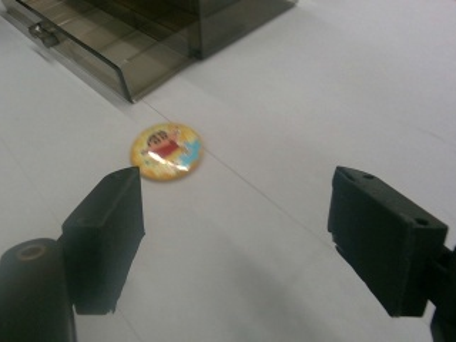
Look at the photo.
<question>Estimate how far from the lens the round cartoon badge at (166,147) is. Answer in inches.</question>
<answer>The camera is 7.4 inches from the round cartoon badge at (166,147).</answer>
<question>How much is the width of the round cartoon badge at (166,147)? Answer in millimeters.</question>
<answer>Approximately 42 millimeters.</answer>
